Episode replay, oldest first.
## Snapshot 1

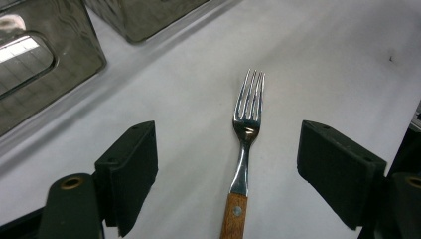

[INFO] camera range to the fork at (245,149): 6.6 inches
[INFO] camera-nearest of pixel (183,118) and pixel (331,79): Pixel (183,118)
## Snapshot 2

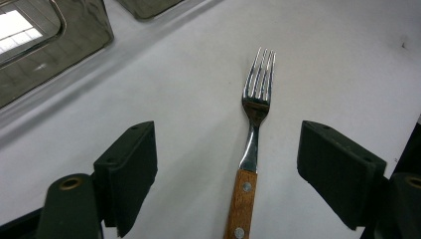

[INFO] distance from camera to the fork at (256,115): 6.7 inches
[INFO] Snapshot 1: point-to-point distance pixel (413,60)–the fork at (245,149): 9.8 inches
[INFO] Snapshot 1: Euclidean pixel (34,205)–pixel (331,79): 10.6 inches
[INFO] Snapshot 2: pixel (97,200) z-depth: 2.4 inches
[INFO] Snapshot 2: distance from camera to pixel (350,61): 8.5 inches
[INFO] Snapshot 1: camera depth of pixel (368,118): 8.0 inches
